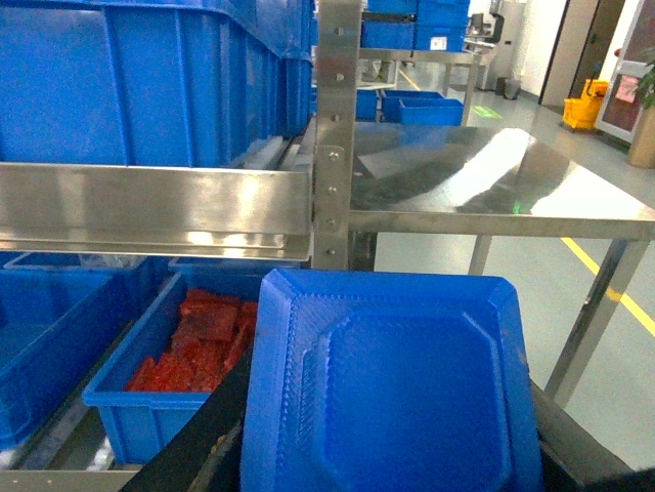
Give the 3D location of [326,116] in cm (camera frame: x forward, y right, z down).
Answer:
(52.4, -1.3, -17.9)

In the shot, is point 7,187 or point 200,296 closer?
point 7,187

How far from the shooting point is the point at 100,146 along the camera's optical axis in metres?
0.42

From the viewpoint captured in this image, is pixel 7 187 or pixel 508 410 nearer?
pixel 508 410

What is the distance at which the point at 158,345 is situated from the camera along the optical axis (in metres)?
0.92

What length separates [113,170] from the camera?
0.41 meters

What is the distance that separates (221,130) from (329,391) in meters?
0.43

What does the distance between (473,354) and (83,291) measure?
3.988 ft

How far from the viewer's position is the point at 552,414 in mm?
67

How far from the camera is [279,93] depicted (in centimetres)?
82.3

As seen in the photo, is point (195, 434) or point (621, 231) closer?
point (195, 434)

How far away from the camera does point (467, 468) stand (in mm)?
60

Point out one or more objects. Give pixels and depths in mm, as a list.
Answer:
- blue crate (165,399): 667 mm
- steel shelf rack (155,210): 432 mm

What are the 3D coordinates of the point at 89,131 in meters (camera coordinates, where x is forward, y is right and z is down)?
(0.415, -0.250, -0.127)

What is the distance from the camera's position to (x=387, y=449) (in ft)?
0.20

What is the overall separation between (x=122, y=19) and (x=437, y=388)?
44.0 centimetres

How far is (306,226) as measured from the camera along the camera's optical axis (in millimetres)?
454

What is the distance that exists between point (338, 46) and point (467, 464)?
50.9 centimetres
